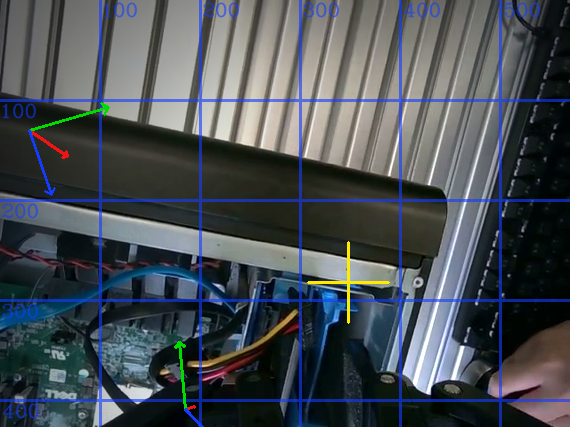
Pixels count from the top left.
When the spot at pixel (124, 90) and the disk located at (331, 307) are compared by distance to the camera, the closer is the disk located at (331, 307).
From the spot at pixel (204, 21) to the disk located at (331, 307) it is 10.0 inches.
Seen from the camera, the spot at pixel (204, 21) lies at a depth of 11.5 inches.
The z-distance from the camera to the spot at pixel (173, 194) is 5.6 inches.
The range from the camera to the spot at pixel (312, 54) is 11.9 inches.
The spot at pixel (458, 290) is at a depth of 13.6 inches.
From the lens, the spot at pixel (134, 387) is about 12.0 inches away.
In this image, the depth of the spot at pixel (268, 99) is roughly 12.0 inches.
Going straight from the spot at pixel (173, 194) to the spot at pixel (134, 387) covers 9.6 inches.
